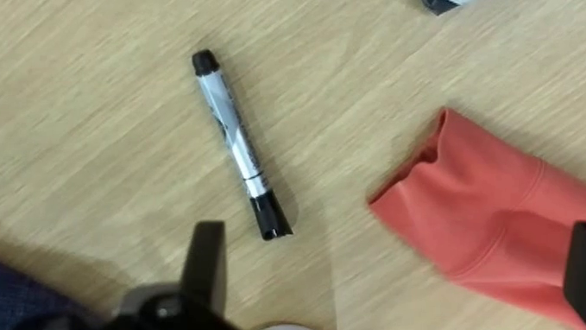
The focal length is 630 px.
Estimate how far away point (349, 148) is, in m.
0.421
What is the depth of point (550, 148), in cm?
43.4
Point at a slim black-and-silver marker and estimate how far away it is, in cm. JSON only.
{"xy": [235, 136], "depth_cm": 39.7}
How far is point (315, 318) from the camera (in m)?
0.463
